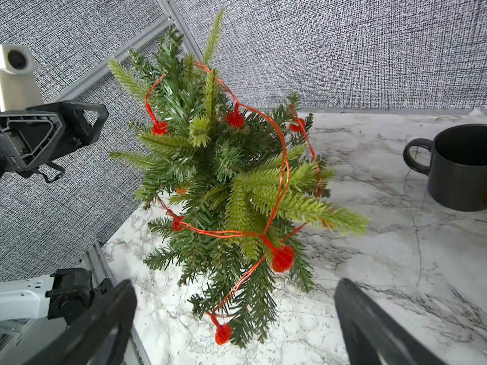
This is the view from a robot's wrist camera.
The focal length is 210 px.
> I'm aiming for the black mug: left or right from here?
right
> Question for the scene: gripper goes 400 millimetres ahead in its facing direction — is the black mug still beyond it? Yes or no?
no
